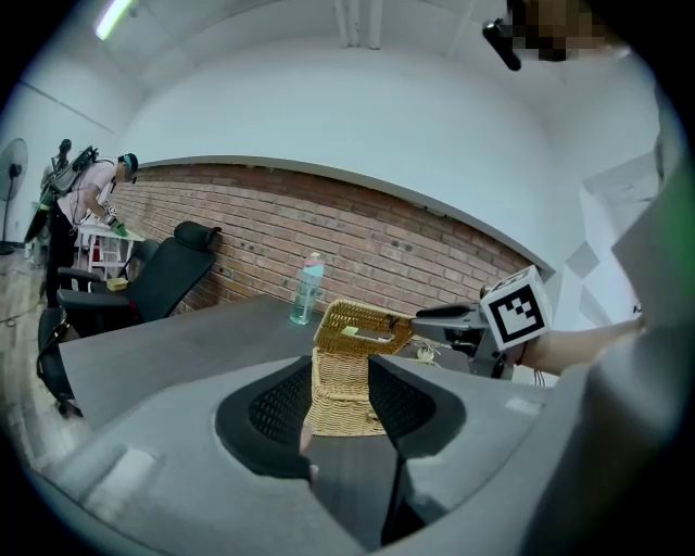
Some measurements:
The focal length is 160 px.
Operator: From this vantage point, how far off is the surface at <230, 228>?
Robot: About 0.839 m.
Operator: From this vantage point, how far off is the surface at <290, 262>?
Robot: About 0.827 m.
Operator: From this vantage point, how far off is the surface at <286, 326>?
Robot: About 0.539 m.
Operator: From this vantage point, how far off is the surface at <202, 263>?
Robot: About 0.651 m.
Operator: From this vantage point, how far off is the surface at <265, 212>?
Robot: About 0.829 m.
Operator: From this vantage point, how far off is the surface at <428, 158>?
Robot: About 0.650 m.
